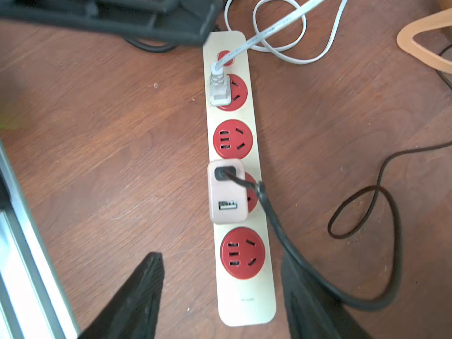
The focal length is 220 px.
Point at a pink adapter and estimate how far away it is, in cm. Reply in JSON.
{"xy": [226, 196], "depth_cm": 14.6}
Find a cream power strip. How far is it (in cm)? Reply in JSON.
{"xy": [247, 307], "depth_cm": 17.2}
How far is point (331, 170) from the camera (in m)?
0.228
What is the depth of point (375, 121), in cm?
24.2
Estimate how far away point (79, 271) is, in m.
0.205
